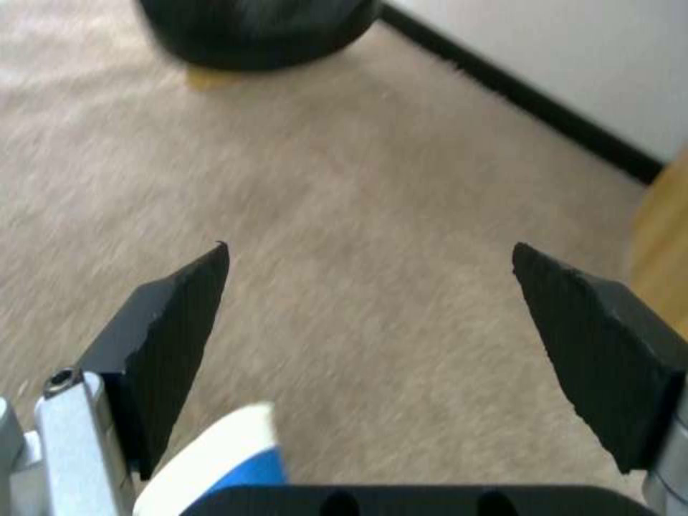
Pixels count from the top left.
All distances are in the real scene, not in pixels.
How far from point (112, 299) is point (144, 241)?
71 millimetres.
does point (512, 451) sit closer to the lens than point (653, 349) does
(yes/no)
No.
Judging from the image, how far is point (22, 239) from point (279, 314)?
293 millimetres.
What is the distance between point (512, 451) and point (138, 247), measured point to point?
449 millimetres.
